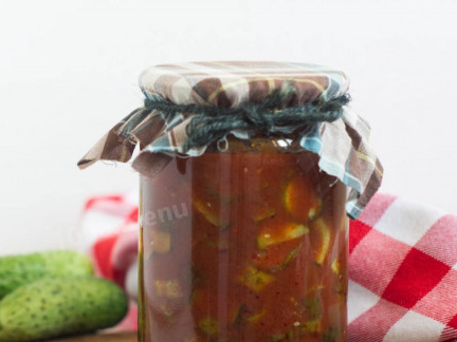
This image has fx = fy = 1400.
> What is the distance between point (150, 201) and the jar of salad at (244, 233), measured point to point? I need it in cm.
4.8 centimetres
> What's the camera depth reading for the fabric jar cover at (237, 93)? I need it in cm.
57.7 centimetres
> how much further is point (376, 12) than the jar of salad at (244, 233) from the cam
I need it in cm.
25.5 centimetres
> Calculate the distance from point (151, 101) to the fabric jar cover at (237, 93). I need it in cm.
4.9 centimetres
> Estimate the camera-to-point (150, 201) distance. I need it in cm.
61.9 centimetres
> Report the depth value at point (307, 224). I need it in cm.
60.2 centimetres
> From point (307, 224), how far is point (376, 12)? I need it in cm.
29.0 centimetres
